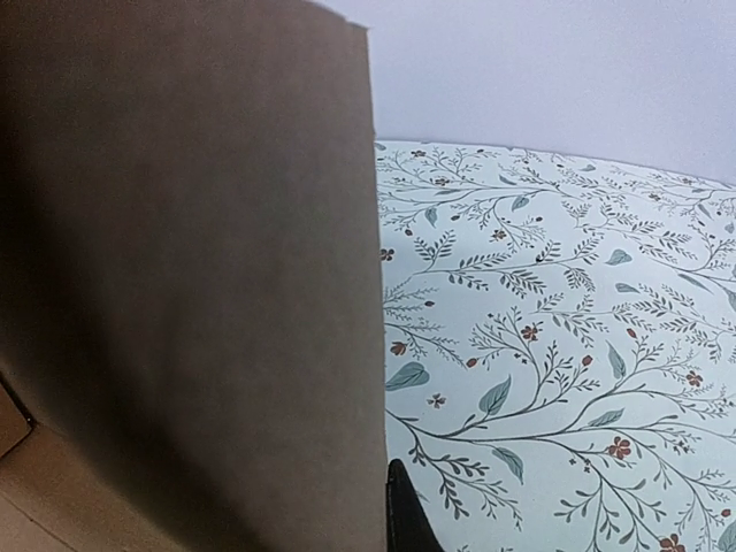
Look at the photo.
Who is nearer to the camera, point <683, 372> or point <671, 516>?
point <671, 516>
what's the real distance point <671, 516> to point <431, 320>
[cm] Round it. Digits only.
22
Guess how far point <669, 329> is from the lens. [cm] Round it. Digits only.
25
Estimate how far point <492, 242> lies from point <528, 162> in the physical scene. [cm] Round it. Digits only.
17
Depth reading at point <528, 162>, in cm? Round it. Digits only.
44
